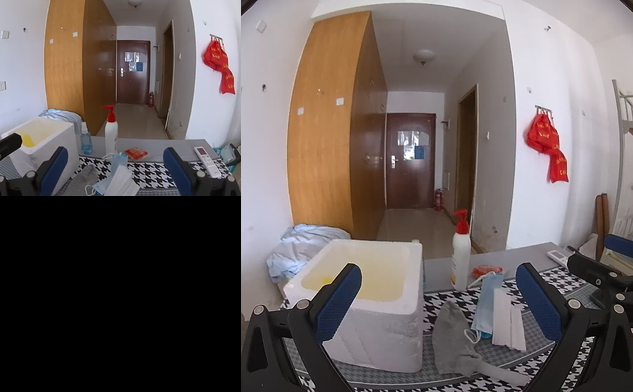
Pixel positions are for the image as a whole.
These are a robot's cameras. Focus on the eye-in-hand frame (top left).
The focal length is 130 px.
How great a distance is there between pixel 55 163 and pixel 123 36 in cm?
400.1

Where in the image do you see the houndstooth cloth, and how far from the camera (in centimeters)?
(155, 173), 33.7 centimeters

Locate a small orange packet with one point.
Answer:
(135, 153)

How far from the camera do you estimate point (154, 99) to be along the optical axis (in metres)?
3.571

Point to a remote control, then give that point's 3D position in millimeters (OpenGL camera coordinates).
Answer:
[207,161], at (329, -222, -330)

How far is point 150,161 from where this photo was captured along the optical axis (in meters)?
0.397

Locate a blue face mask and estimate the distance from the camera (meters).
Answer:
(118, 162), 0.305 meters

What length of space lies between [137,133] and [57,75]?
1.573 meters

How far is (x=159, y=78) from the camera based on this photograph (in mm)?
3064

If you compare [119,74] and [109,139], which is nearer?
[109,139]

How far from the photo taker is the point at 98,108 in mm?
2150

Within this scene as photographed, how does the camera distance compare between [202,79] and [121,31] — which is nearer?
[202,79]

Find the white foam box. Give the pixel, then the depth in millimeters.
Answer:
(48, 149), 230 millimeters

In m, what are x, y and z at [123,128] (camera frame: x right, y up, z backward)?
(0.059, -0.568, -2.276)

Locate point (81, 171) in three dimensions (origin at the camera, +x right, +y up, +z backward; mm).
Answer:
(-116, -218, -313)

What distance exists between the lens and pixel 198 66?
110.6cm

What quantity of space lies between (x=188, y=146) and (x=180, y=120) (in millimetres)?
1158

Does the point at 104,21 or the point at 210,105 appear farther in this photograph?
the point at 104,21

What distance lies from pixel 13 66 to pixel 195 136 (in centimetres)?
219.8

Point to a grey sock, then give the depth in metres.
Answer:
[79,184], 0.278 metres

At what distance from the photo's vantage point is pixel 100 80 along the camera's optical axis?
2.176m

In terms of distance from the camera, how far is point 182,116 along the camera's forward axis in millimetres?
1484

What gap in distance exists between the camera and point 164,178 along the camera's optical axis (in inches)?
12.16
